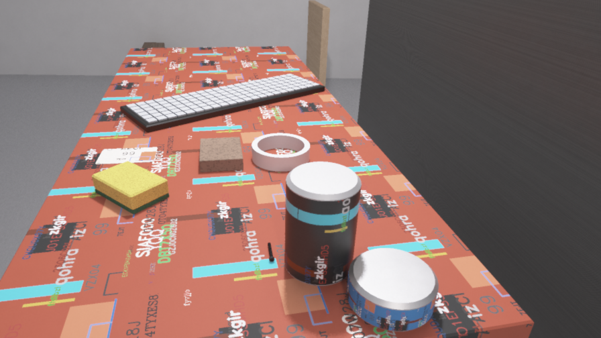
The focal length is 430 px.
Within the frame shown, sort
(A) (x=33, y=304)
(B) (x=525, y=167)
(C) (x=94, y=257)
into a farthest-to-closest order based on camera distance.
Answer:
(B) (x=525, y=167), (C) (x=94, y=257), (A) (x=33, y=304)

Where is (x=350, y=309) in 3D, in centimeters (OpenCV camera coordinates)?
(4.8, 13.6, 41.7)

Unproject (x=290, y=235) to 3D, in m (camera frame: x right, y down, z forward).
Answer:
(-0.010, 0.066, 0.430)

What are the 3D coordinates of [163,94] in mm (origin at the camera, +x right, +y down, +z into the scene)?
(-308, -168, 971)

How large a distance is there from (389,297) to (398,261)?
0.175ft

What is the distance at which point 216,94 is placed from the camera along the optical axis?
93.0 centimetres

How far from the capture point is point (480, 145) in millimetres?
922

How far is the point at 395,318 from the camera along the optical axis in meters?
0.38

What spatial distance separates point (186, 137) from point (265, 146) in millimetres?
151

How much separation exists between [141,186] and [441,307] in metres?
0.38

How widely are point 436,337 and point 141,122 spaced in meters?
0.62

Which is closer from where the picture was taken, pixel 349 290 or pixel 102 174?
pixel 349 290

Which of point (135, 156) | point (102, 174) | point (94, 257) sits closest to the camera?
point (94, 257)

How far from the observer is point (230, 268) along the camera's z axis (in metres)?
0.46

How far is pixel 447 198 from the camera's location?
1066 mm

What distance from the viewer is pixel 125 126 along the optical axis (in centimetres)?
80.0

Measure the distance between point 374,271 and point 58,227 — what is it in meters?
0.38

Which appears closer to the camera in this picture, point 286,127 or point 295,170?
point 295,170

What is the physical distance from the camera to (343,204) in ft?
1.31

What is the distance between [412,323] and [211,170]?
0.38m

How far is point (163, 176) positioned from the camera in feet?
2.10

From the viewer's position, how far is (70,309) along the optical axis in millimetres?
406
